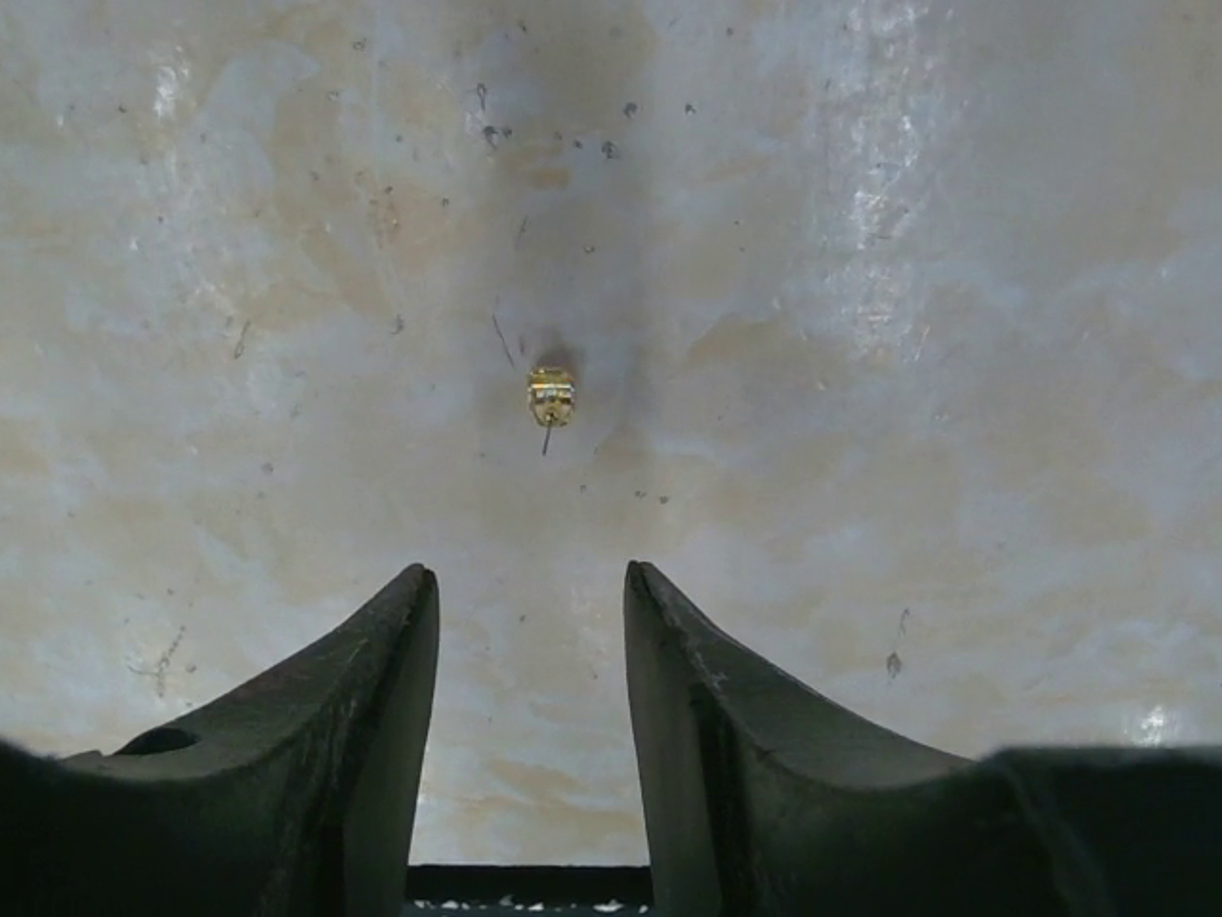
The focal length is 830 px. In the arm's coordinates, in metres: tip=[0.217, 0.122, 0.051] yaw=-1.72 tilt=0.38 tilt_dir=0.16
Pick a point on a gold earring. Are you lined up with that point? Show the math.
Gold earring: at (548, 377)
Spot straight below the gripper: (554, 469)
Gap right in the picture ~ -0.001 m
Gap up in the picture ~ 0.023 m
Picture right, in the arm's axes = (cos(yaw), sin(yaw)) = (cos(-1.72), sin(-1.72)) = (-0.149, -0.989)
Picture up, in the arm's axes = (-sin(yaw), cos(yaw)) = (0.989, -0.149)
Move = gap right * picture right + gap up * picture up = -0.001 * (-0.149, -0.989) + 0.023 * (0.989, -0.149) = (0.023, -0.002) m
Goal = tip + move = (0.217, 0.122) + (0.023, -0.002) = (0.240, 0.120) m
Length of the move = sqrt(0.023**2 + (-0.002)**2) = 0.023 m
Lined up (within 0.02 m)? 0.023 >= 0.02, so no
